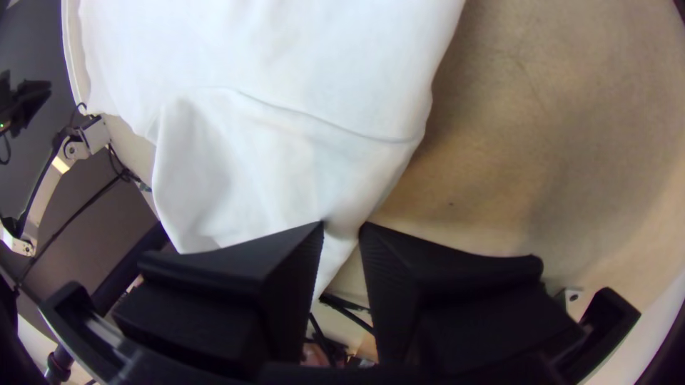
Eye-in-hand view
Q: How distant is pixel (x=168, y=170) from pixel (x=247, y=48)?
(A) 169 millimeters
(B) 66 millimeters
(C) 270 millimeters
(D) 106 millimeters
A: D
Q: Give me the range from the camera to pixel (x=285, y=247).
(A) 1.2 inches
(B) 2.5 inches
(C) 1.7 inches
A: B
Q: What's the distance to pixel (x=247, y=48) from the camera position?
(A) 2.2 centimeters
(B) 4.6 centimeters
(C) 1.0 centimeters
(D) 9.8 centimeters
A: D
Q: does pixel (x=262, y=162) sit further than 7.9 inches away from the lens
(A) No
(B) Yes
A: A
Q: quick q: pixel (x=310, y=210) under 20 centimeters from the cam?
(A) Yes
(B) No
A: A
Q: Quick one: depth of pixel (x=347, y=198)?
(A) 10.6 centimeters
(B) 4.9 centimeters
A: A
